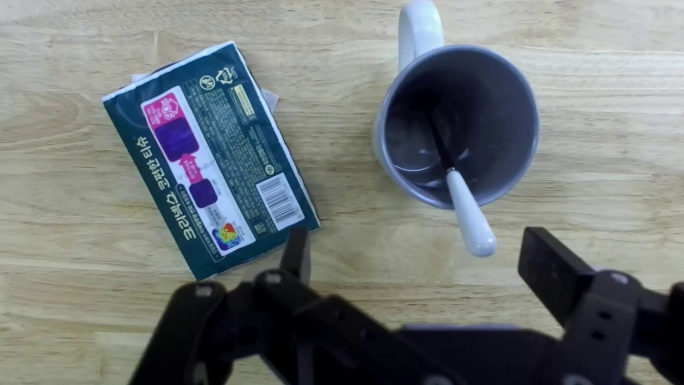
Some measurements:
Please work out how wide the dark green tissue pack near (213, 160) is.
a. 10.9 cm
b. 7.2 cm
Answer: a
Let me know the length of the dark green tissue pack near (213, 160).
a. 4.7 cm
b. 2.6 cm
c. 8.7 cm
d. 15.9 cm
Answer: d
From the camera's point of view, which is nearer: the spoon near (470, 214) or the dark green tissue pack near (213, 160)?
a. the spoon
b. the dark green tissue pack
Answer: a
